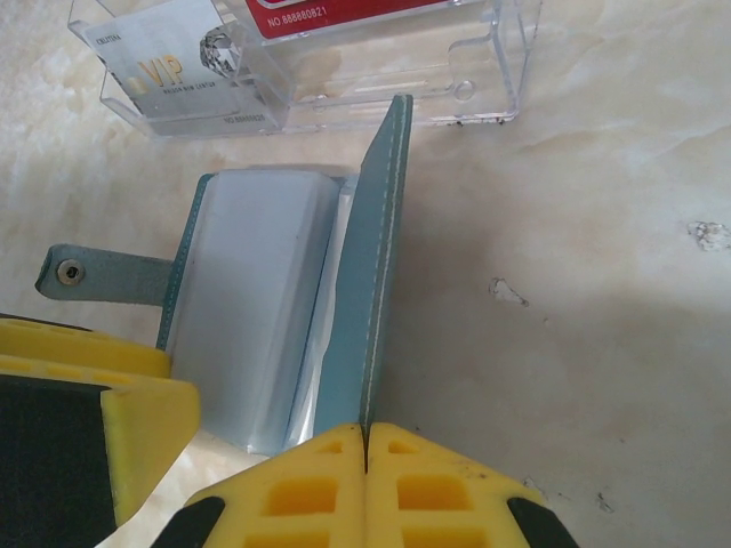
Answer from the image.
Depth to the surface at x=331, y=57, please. About 18.7 centimeters from the camera.
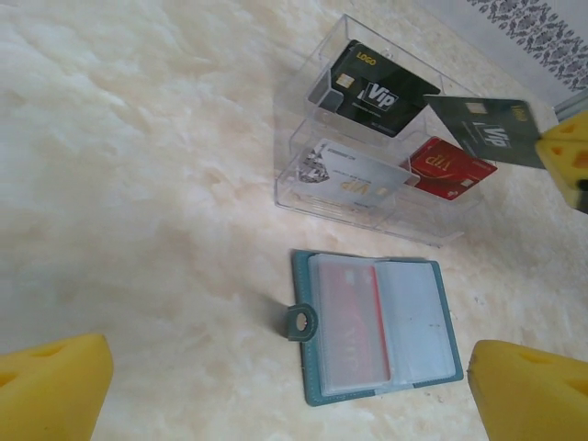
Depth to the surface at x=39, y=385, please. About 6.8 centimeters from the camera.
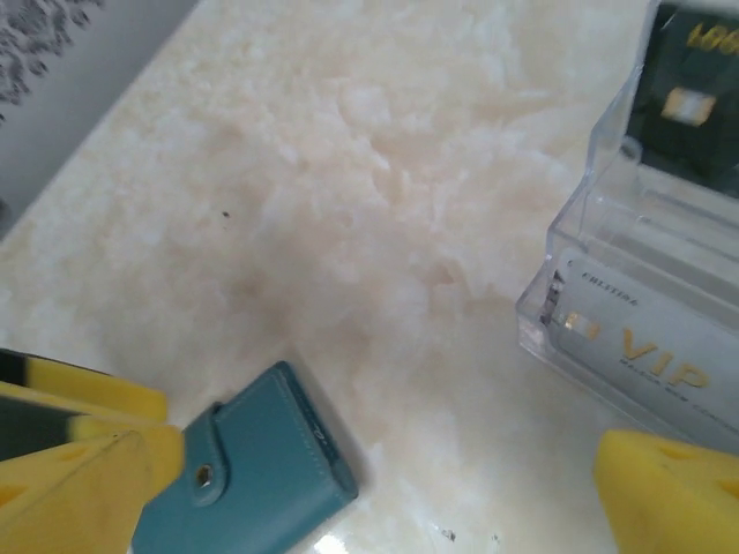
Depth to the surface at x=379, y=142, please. About 26.4 centimeters from the camera.
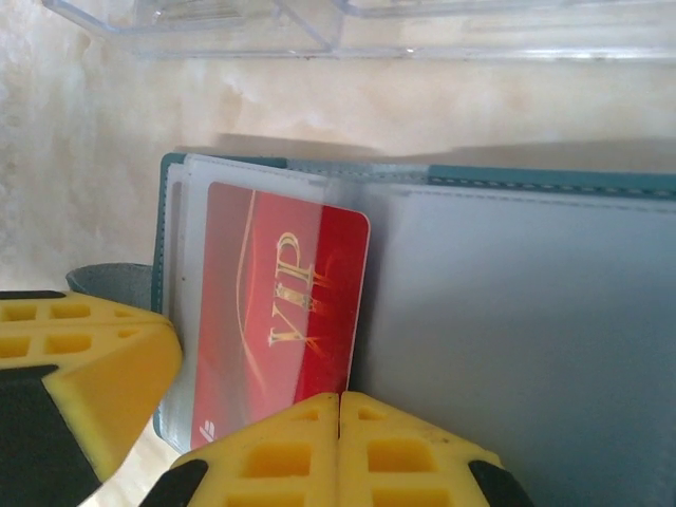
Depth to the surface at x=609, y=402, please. About 6.1 centimeters from the camera.
